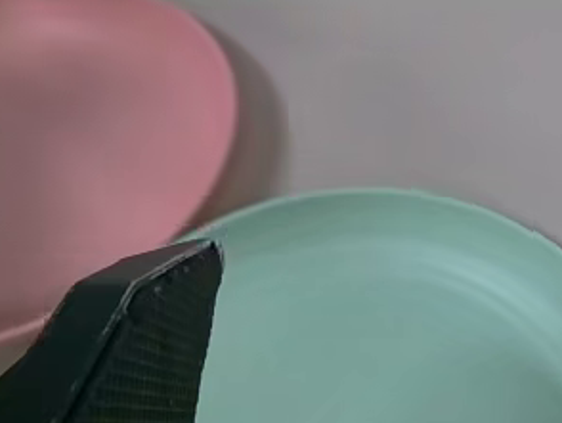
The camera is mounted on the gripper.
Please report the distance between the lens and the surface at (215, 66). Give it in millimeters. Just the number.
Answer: 334
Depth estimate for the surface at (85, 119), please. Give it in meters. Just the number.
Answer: 0.343
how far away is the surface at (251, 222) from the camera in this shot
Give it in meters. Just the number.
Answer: 0.272
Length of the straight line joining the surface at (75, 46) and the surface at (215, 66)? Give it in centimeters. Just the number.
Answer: 7.9
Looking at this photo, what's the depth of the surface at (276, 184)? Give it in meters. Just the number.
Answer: 0.305
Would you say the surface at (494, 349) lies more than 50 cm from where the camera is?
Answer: no
